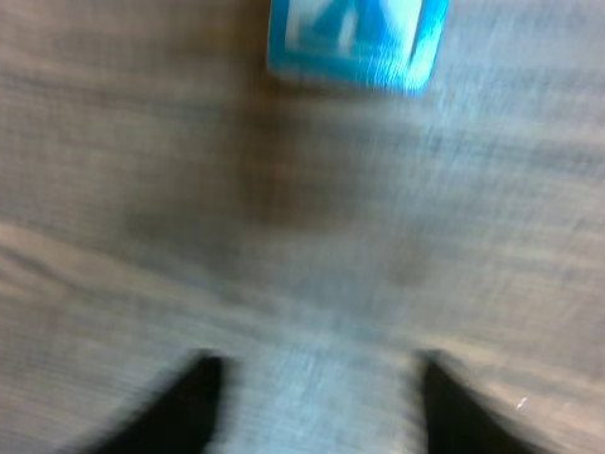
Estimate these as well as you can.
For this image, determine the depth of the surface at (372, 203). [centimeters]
approx. 11.1cm

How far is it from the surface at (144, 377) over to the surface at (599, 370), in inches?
approx. 5.5in

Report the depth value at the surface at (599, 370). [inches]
approx. 4.8in

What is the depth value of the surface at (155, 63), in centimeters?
approx. 10.4cm

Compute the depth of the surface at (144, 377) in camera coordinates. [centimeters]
approx. 12.7cm

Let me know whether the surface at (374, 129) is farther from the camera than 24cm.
no

